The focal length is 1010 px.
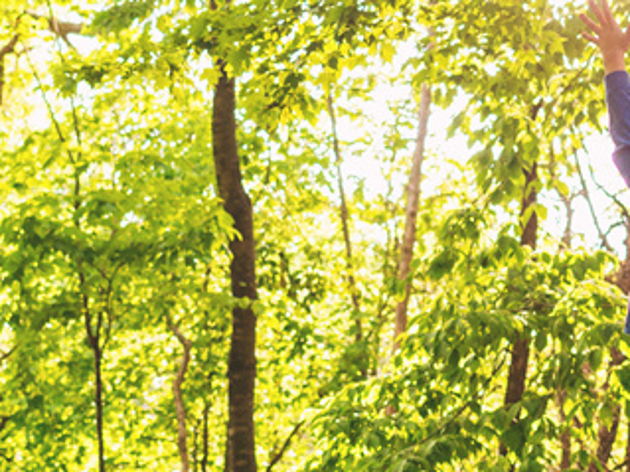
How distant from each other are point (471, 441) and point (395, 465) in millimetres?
485

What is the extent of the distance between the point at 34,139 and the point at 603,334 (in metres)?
5.79

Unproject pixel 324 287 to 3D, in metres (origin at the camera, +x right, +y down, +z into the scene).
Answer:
(0.14, 0.65, 12.65)

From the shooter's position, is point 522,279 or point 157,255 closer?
point 522,279

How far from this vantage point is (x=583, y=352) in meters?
5.06

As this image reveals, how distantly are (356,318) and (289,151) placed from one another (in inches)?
90.4

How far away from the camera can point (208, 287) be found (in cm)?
945

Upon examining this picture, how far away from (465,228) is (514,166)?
798 mm

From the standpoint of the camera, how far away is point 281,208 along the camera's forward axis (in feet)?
45.0

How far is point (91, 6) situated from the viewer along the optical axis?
10612mm

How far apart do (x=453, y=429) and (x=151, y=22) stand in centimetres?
310

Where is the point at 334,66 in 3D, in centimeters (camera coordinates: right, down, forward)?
(11, -85, 517)

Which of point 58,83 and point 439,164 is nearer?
point 58,83

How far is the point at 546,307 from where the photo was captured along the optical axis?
18.1 feet

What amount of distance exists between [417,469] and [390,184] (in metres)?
11.3

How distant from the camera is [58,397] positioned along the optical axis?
1104 centimetres

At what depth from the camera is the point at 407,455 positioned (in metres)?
4.92

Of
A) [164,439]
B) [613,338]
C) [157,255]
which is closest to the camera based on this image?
[613,338]

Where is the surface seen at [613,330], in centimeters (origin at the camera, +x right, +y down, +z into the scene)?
(150, 48, 494)

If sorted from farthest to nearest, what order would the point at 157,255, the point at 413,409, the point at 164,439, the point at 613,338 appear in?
the point at 164,439
the point at 157,255
the point at 413,409
the point at 613,338

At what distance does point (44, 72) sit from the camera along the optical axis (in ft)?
36.1

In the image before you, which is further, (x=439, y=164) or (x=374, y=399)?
(x=439, y=164)

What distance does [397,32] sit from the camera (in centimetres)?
508
